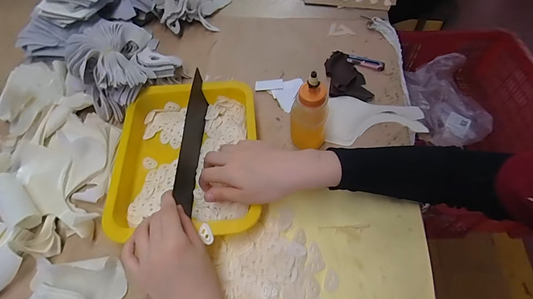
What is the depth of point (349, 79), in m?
0.534
